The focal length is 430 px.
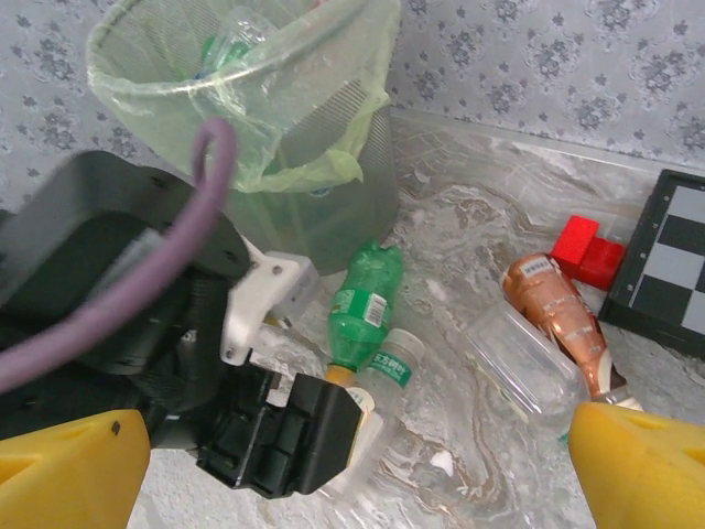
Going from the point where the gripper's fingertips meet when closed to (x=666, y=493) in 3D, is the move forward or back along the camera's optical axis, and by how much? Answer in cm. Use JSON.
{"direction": "back", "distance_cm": 2.7}

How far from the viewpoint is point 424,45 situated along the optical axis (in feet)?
1.948

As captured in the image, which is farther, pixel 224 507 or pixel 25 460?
pixel 224 507

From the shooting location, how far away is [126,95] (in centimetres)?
31.0

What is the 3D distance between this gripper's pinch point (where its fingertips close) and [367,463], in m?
0.301

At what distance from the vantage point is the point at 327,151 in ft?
1.188

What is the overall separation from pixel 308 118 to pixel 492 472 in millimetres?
331

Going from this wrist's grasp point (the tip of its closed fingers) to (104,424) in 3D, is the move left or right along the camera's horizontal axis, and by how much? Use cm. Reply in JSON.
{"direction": "left", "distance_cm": 4.9}

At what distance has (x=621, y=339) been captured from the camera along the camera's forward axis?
0.408 metres

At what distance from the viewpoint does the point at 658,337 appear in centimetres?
39.1

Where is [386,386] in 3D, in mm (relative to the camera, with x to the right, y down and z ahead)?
(28, 108, 382)

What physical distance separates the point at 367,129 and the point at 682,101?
36.6 centimetres

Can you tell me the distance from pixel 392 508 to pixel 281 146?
1.045 feet

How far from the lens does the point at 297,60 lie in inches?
11.29

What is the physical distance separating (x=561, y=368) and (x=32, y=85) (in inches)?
25.95

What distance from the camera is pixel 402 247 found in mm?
527

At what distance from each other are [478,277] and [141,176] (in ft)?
1.298

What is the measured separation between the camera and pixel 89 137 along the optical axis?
0.591 meters

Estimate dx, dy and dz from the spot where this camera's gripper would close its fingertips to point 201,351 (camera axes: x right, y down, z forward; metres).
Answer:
(-0.061, -0.001, 0.076)

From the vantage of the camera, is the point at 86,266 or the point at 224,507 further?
the point at 224,507

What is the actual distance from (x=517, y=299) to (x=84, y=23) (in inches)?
24.19

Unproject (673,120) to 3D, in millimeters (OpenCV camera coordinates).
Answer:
(367, -166, 489)

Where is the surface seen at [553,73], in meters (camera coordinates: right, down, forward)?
(0.245, -0.235, 0.524)

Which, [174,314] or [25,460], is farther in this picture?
[174,314]

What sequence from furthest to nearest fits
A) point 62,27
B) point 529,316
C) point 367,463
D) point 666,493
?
point 62,27, point 529,316, point 367,463, point 666,493

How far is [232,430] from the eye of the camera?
22.0cm

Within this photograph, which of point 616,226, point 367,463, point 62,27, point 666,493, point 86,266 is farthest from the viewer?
point 62,27
